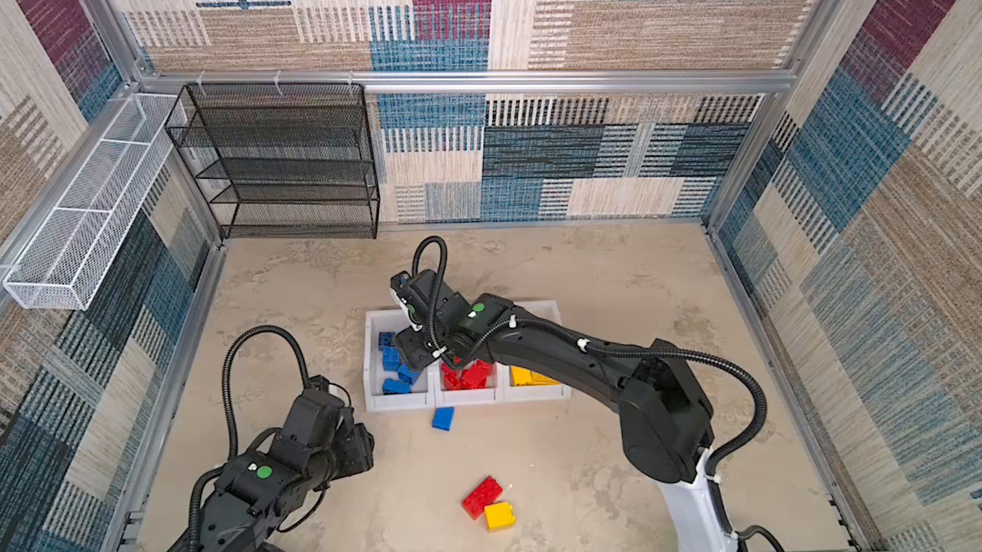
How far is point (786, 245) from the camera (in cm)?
101.3
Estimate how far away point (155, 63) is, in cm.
93.9
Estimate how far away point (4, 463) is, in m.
0.671
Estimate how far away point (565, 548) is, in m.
0.796
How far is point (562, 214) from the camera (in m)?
1.264
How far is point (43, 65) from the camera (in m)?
0.741
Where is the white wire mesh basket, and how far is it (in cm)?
(65, 264), 92.8 cm
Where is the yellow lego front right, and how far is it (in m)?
(500, 514), 0.806 m
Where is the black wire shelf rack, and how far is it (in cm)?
(271, 159), 111.4 cm
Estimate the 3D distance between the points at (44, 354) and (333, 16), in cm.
68.3
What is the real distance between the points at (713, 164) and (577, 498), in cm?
77.9
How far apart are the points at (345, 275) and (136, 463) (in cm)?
52.2
